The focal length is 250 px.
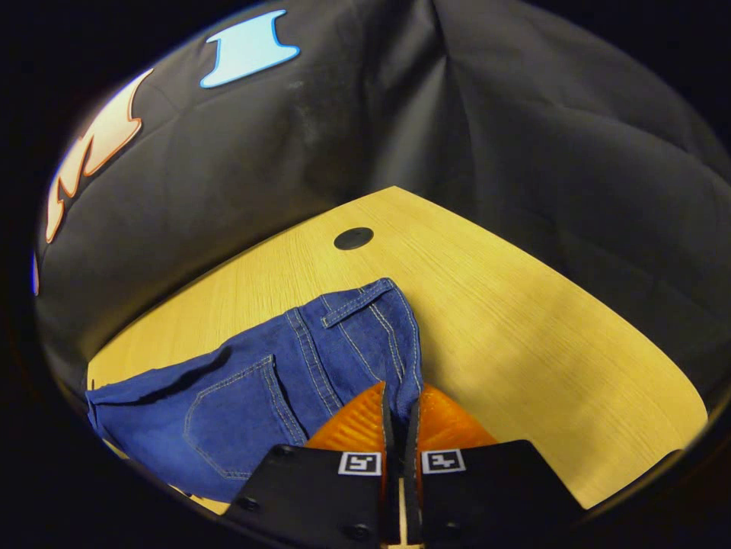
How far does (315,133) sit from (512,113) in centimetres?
37.5

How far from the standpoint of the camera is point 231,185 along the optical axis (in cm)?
29.7

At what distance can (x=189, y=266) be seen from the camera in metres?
0.35

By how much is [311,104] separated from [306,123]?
0.03 meters

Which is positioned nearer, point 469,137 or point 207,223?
point 207,223

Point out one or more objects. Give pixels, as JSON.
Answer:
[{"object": "waist", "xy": [368, 328]}]

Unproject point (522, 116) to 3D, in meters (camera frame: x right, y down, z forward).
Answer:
(0.285, -0.356, 0.301)

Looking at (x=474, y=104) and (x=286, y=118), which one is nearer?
(x=286, y=118)

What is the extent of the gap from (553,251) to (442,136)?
1.223ft

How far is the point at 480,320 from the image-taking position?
0.19 m

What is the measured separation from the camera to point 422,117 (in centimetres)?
35.4

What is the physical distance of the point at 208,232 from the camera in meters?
0.32

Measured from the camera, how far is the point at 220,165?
0.27 metres

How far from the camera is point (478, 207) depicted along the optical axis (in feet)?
1.69

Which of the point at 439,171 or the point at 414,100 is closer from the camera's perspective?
the point at 414,100

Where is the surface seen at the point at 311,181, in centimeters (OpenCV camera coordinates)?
(-9.1, -16.8, 36.0)

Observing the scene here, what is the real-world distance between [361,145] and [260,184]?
0.18 metres

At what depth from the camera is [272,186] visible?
1.092 ft
